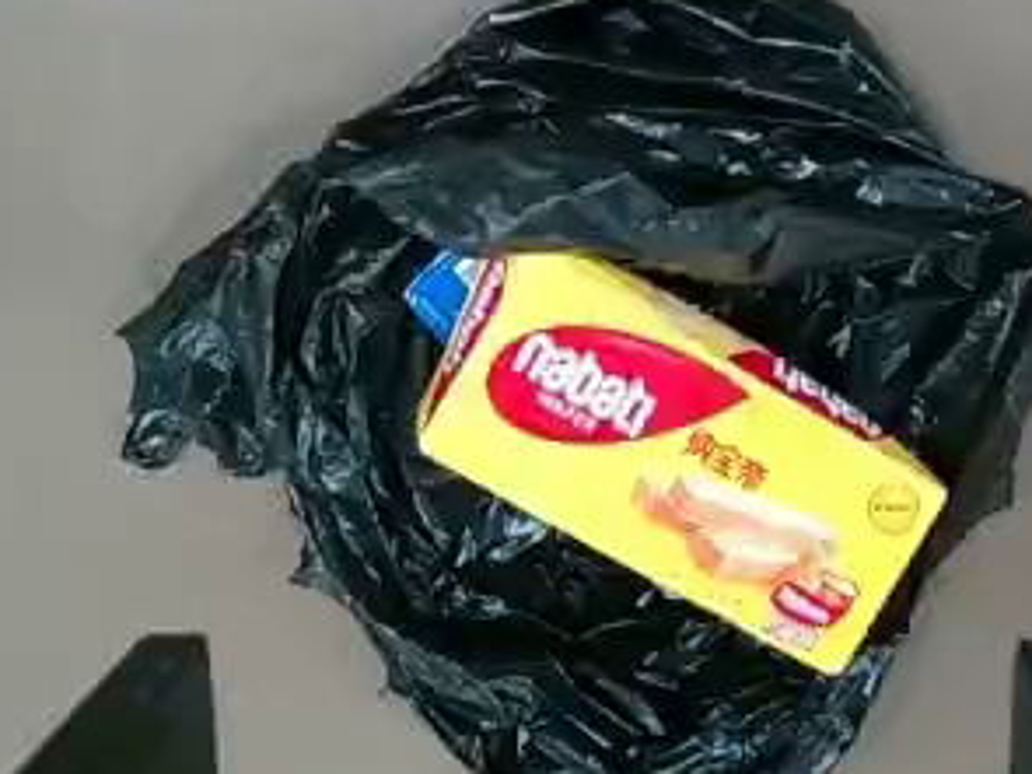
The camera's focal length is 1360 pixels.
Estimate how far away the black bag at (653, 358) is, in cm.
59.2
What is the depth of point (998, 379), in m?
0.59
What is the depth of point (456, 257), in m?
0.56
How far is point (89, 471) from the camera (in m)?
0.64
